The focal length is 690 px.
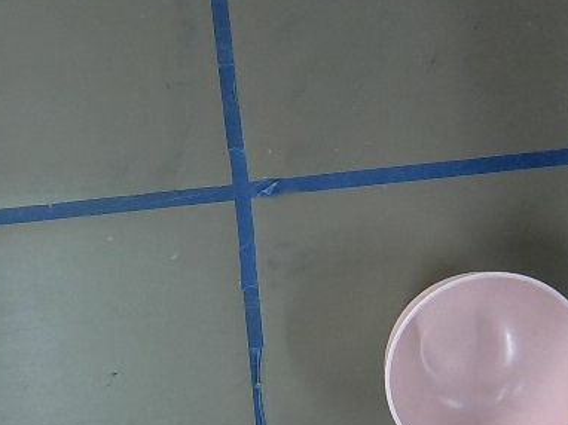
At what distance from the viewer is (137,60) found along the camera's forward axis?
41.0 centimetres

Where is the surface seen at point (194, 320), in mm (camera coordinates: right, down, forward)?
(-57, 68, 431)

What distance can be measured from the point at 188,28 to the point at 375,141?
0.13 m

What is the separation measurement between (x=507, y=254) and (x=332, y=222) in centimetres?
11.2

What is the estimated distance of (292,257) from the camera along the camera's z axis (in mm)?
430

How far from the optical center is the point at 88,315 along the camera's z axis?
0.43 metres

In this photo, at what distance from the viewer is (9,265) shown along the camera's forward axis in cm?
41.9

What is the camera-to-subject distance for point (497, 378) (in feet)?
1.44

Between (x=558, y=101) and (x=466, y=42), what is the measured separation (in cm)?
6.7

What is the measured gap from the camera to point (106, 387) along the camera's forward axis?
43.2 centimetres

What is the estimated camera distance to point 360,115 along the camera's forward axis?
0.42 meters

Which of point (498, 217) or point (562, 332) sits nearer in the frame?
point (562, 332)

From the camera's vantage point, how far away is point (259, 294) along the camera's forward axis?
43.2 centimetres

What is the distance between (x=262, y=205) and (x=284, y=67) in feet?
0.27

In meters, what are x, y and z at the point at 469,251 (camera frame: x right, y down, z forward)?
(0.115, 0.025, 0.438)

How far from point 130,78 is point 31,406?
0.22 meters

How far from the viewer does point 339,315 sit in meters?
0.44

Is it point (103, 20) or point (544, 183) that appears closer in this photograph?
point (103, 20)

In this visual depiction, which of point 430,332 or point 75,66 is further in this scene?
point 430,332

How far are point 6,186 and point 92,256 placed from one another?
0.219 feet

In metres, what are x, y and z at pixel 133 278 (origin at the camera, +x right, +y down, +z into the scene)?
(-0.094, 0.041, 0.425)
